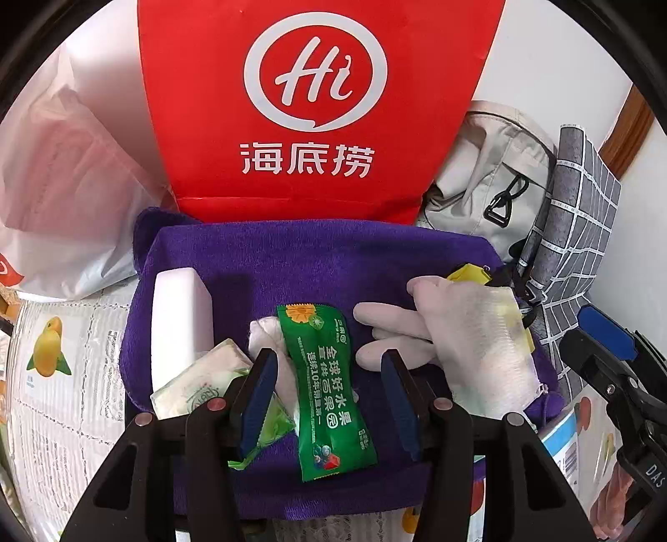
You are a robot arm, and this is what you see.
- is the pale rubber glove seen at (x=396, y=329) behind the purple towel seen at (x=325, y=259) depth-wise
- No.
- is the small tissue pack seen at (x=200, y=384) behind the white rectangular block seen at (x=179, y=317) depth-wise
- No.
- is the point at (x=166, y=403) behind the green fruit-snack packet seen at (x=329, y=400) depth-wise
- No.
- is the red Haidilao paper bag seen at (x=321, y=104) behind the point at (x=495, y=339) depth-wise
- No.
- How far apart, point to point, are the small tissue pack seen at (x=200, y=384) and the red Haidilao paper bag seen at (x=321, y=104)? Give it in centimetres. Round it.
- 17 centimetres.
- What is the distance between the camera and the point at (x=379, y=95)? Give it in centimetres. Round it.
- 13 centimetres.
